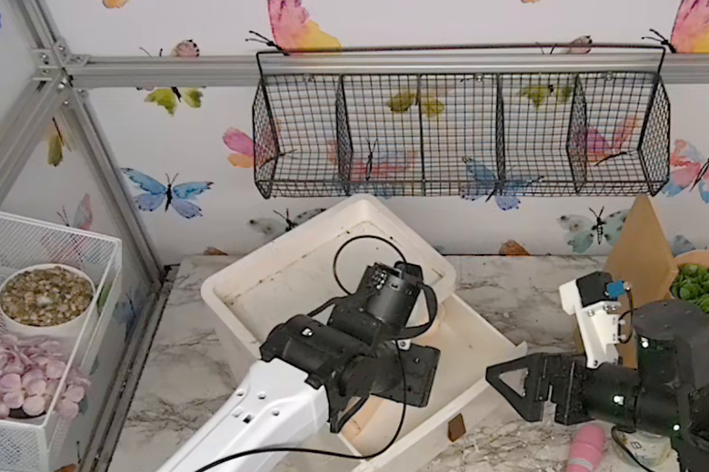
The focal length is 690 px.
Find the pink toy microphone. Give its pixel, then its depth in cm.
(590, 440), 96.2 cm
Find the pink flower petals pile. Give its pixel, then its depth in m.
(37, 381), 0.645 m
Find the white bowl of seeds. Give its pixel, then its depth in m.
(51, 299), 0.735 m
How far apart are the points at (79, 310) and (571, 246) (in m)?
0.83
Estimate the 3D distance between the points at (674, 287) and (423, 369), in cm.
40.5
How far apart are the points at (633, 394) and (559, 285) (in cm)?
13.1
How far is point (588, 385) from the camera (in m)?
0.65
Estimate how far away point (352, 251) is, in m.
0.68
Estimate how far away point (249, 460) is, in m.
0.49
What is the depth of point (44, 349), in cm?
67.2
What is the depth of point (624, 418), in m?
0.63
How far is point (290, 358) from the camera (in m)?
0.56
